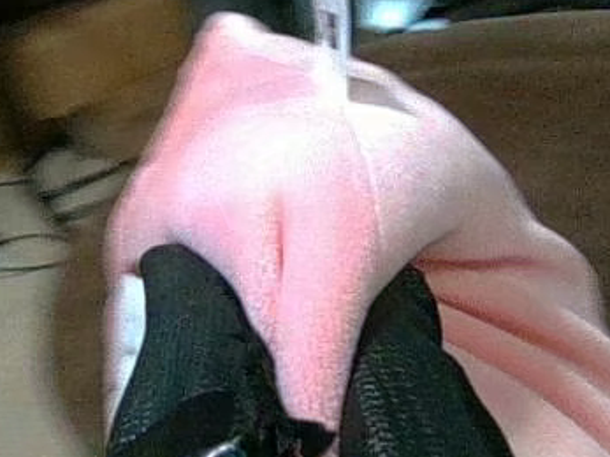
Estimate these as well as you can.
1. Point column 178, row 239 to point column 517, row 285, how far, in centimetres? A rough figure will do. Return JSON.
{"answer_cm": 7}
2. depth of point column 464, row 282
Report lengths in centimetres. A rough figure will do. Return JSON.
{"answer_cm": 12}
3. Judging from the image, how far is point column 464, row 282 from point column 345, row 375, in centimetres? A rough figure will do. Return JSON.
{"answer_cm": 6}
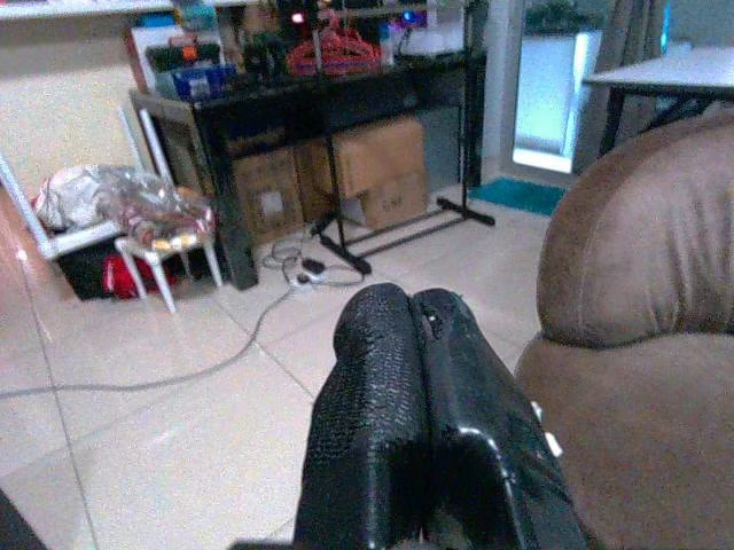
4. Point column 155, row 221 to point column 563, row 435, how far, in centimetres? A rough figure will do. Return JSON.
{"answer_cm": 139}
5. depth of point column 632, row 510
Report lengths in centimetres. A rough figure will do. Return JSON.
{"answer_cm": 55}
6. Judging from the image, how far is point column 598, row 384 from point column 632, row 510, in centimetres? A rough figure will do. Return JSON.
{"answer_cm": 20}
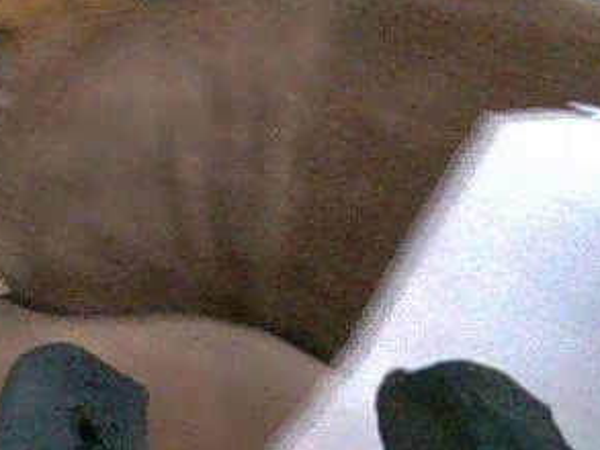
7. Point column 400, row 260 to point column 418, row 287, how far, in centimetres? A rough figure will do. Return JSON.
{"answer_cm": 18}
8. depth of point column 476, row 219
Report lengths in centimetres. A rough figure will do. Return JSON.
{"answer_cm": 62}
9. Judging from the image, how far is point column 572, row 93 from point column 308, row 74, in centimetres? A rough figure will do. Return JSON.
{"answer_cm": 24}
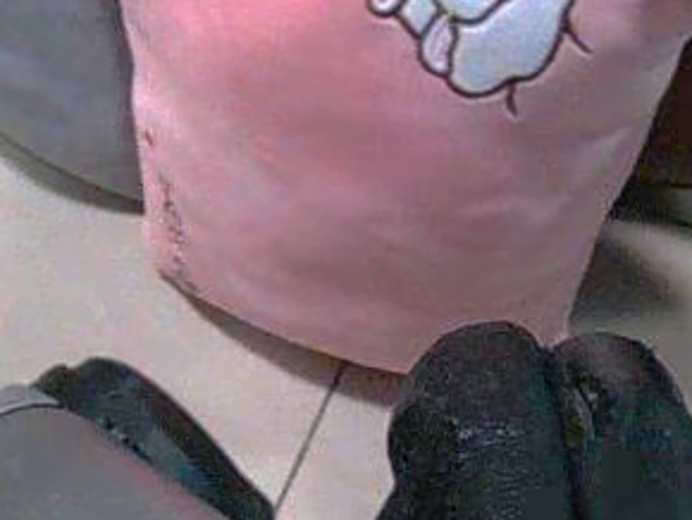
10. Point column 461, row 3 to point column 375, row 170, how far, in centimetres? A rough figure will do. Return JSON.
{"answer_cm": 9}
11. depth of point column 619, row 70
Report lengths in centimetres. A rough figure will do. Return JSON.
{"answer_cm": 37}
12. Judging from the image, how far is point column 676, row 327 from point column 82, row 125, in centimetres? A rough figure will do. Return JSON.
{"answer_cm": 38}
